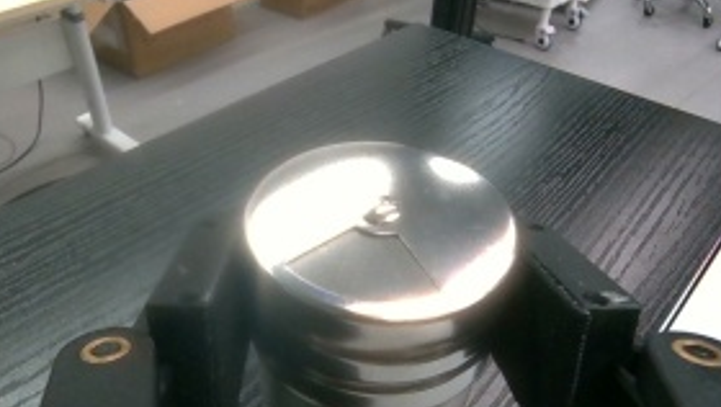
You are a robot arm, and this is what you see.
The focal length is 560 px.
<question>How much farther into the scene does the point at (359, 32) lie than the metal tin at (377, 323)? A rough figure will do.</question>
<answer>250 cm</answer>
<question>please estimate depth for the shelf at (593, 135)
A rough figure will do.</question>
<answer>26 cm</answer>
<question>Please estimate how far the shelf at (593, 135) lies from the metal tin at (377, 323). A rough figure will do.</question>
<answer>22 cm</answer>
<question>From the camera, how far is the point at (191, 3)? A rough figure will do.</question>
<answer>205 cm</answer>
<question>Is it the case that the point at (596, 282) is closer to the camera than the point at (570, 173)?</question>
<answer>yes</answer>
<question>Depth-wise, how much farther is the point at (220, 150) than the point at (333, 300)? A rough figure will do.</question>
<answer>17 cm</answer>
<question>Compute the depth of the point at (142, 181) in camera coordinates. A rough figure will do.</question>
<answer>22 cm</answer>
